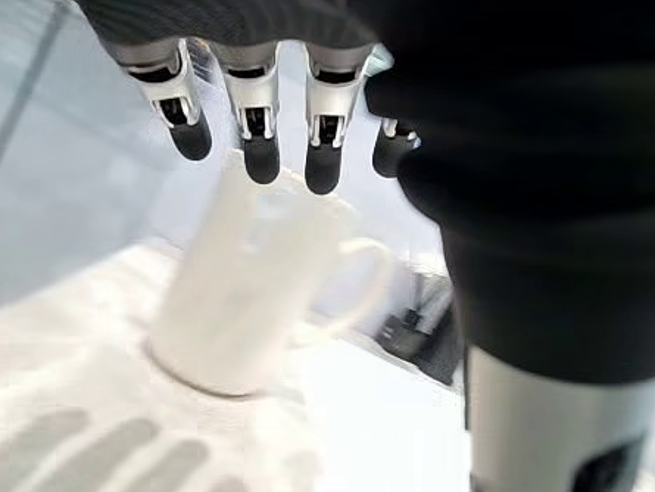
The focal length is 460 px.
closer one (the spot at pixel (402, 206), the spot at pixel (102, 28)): the spot at pixel (102, 28)
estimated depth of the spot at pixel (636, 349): 0.063 m
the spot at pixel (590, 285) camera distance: 0.058 m
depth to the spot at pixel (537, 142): 0.052 m
